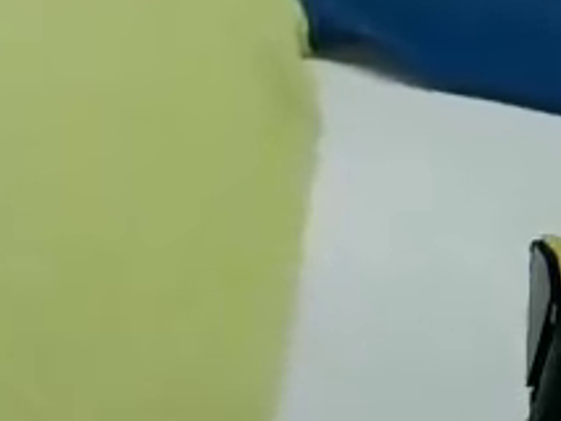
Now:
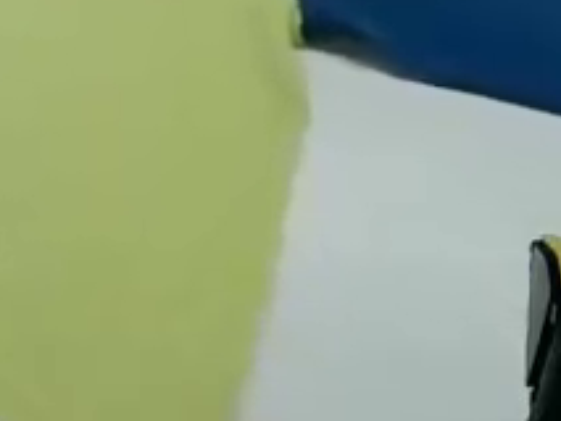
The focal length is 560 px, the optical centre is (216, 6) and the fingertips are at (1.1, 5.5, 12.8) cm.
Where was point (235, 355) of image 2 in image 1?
[258, 373]
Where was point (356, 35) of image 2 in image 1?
[359, 40]
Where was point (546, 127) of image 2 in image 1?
[550, 129]
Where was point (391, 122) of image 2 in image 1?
[401, 130]
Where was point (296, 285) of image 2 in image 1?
[317, 298]
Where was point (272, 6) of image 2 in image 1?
[275, 13]
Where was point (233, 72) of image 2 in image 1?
[235, 80]
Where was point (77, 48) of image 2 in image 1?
[75, 60]
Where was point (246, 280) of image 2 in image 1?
[265, 295]
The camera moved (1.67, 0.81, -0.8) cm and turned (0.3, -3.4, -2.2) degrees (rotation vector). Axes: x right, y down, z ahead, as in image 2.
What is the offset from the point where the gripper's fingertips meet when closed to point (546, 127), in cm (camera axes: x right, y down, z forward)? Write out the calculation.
Same point in image 1: (550, 129)
Lens distortion: too large to triangulate
Depth by eye ≈ 24.1 cm
Right of the camera ≈ 16.6 cm
Down from the camera ≈ 6.1 cm
From the fingertips = (right, down, depth) - fingertips = (16.6, 6.1, 24.1) - (1.1, 5.5, 12.8) = (15.5, 0.6, 11.3) cm
Between the fingers? no
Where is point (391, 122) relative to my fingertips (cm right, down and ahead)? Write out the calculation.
Same point in image 1: (401, 130)
Lens distortion: noticeable, but triangulation still works here
With the camera's turn undone = (401, 130) rotated by (-0.3, 3.4, 2.2) degrees = (434, 144)
Shift in x = 434 - 391 = 43 px
Pixels from centre = 434 - 216 = 218 px
Depth = (focal length · move right - pixels from centre · move ahead) / shift = (560 · 1.67 - 218 · (-0.8)) / 43 = (935.2 - (-174.4)) / 43 = 1109.6 / 43 = 25.8 cm
Right of the camera ≈ 8.5 cm
Down from the camera ≈ 5.6 cm
From the fingertips = (right, down, depth) - fingertips = (8.5, 5.6, 25.8) - (1.1, 5.5, 12.8) = (7.4, 0.1, 13.0) cm
Between the fingers? no
